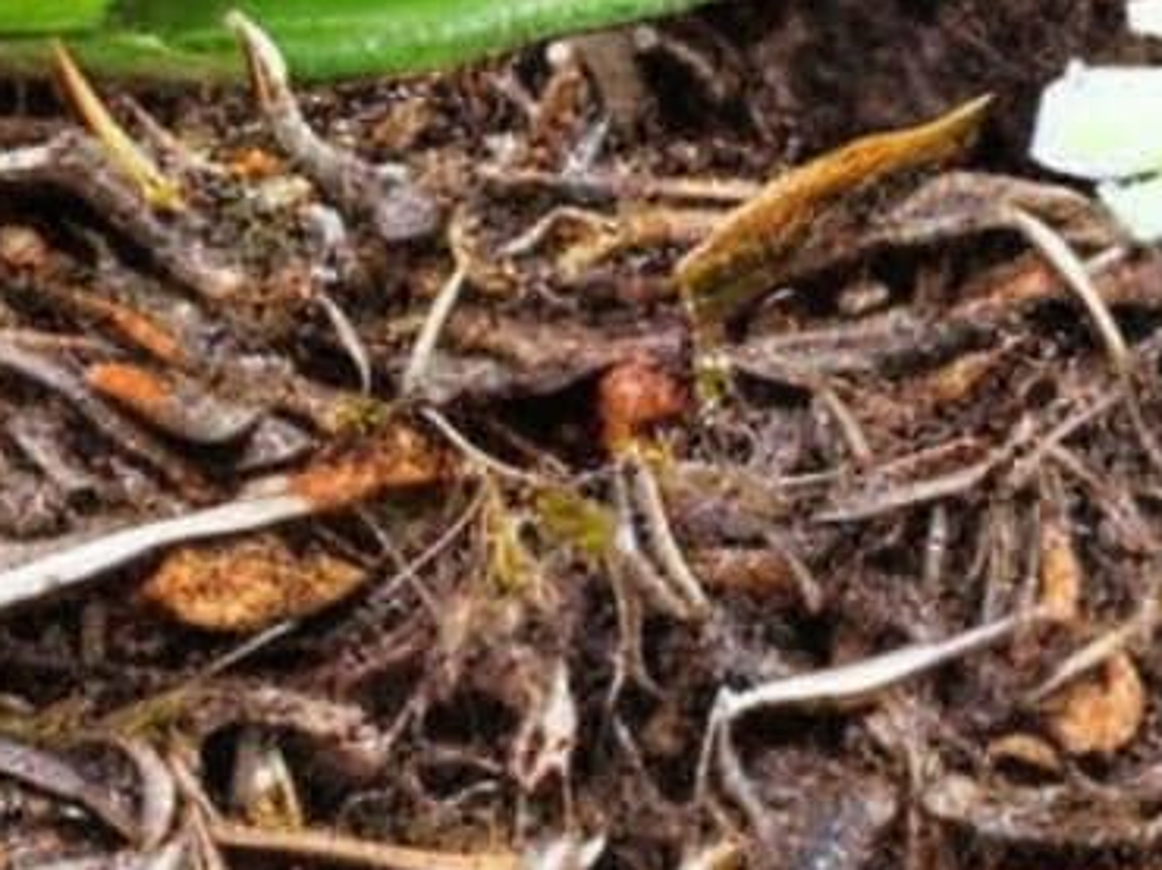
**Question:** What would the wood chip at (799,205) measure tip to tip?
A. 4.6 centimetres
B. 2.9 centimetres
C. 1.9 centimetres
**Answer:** B. 2.9 centimetres

